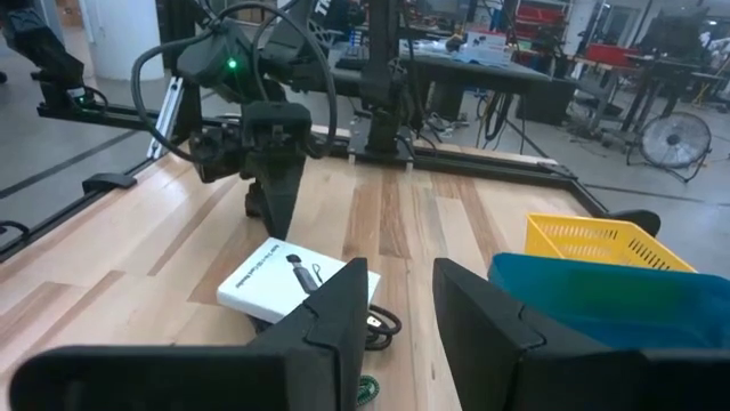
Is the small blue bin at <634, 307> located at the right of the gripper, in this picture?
yes
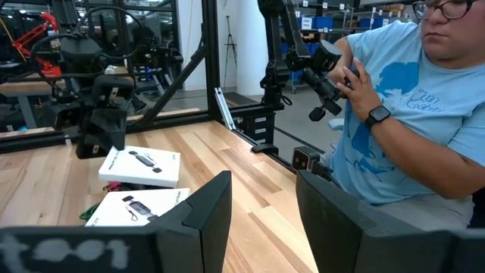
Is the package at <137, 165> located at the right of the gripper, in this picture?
no
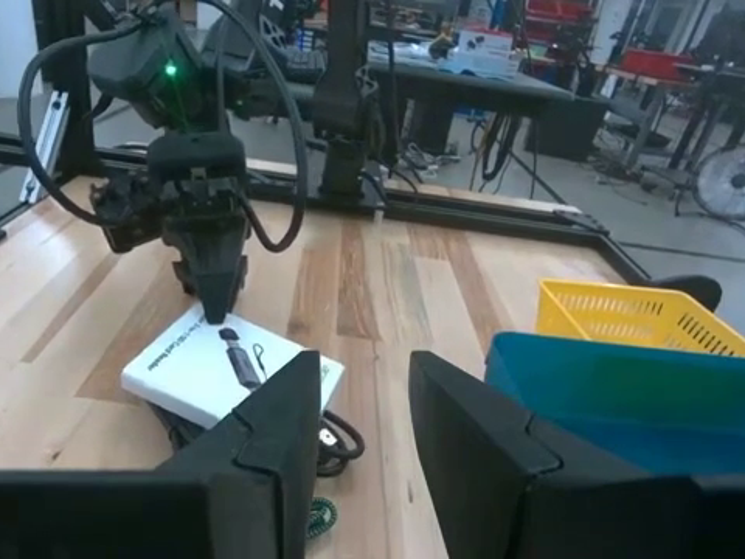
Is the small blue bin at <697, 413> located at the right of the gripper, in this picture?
yes
